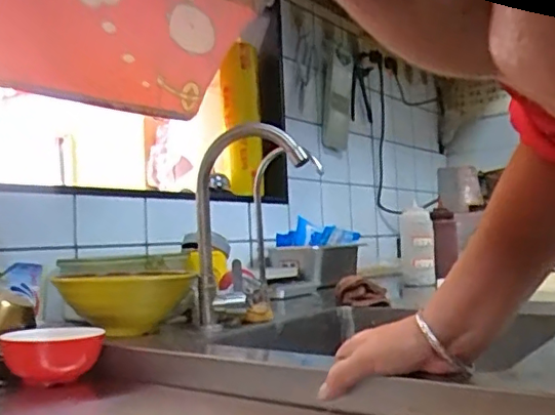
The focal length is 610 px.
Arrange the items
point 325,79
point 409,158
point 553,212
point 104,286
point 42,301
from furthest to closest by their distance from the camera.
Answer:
1. point 409,158
2. point 325,79
3. point 42,301
4. point 104,286
5. point 553,212

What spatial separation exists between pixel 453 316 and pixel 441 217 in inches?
33.51

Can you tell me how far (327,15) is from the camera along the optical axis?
1688mm

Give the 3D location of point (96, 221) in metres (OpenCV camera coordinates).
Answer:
(-0.304, 0.024, 1.027)

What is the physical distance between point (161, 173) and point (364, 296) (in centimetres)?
181.9

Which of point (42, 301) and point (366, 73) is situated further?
point (366, 73)

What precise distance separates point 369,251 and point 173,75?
0.791 metres

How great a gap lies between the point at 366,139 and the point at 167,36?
0.746 m

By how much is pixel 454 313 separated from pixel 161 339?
449 mm

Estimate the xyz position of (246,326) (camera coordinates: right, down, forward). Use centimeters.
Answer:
(-4.1, 15.8, 80.8)

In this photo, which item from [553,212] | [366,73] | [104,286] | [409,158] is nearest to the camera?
[553,212]

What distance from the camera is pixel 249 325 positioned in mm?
811

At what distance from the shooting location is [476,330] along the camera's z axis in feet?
1.586

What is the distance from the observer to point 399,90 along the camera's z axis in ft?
6.422

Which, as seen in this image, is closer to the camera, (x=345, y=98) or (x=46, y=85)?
(x=46, y=85)

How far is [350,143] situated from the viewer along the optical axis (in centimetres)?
170.5

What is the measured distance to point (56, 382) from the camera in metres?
0.648

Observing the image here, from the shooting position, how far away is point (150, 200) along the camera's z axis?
1106 millimetres

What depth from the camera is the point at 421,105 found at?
6.937 ft

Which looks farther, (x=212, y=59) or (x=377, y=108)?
(x=377, y=108)

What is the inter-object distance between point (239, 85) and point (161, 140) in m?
1.389

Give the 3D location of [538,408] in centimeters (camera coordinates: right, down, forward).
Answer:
(18.4, 14.2, 42.9)

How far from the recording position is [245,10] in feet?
4.595
